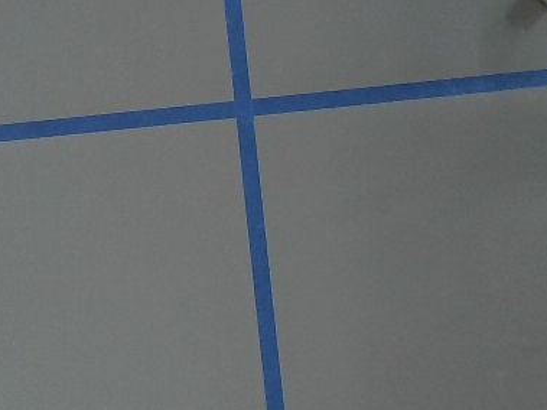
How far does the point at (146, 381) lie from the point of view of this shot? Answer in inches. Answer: 15.0 inches
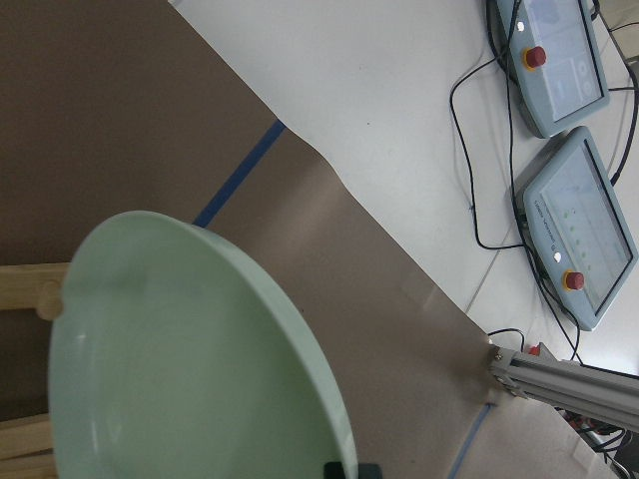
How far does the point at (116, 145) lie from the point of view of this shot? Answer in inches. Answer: 13.4 inches
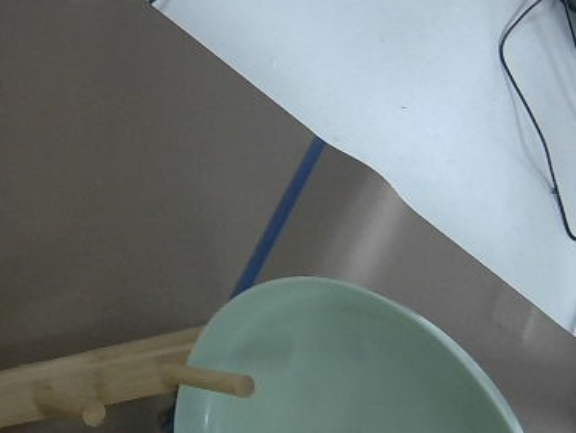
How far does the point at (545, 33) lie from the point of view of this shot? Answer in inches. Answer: 31.7 inches
